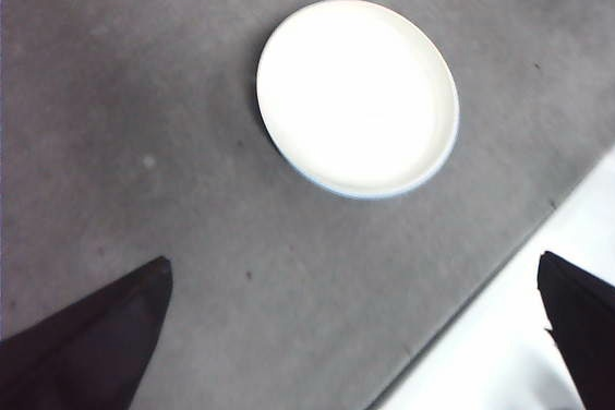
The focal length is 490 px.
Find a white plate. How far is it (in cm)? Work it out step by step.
Location: (358, 96)
Edge pixels: (281, 22), (433, 174)
Size in the image = √((433 - 281)² + (174 - 22)²) = 215 px
Actual size ≈ 20.8 cm
Depth = focal length × actual size / size in the image = 490 × 20.8 / 215 = 47.4 cm
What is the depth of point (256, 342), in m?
0.425
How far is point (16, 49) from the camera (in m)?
0.445
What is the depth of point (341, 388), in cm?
43.1
